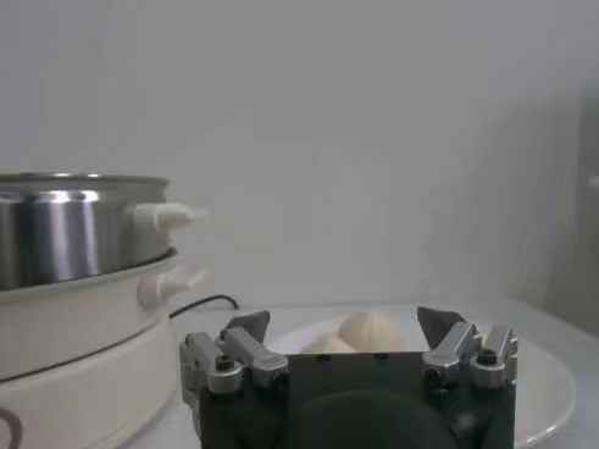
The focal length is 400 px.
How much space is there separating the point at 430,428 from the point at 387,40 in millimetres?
720

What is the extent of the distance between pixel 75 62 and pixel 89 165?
0.172 meters

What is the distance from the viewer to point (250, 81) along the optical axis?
710 mm

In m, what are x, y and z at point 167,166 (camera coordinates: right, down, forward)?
(-0.226, -0.100, 0.718)

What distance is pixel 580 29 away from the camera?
71.2cm

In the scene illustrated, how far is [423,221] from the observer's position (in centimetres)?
72.7

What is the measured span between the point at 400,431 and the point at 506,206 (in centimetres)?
72.1

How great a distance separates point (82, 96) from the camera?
71.6 cm

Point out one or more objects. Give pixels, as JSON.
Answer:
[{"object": "baozi", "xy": [369, 330]}]

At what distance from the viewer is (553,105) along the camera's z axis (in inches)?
28.30

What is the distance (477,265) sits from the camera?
0.733m

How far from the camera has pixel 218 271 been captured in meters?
0.727

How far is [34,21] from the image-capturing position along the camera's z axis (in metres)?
0.708

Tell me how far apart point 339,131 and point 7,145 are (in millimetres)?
567

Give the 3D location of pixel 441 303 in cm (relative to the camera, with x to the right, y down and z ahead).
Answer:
(25.8, 14.3, 71.0)
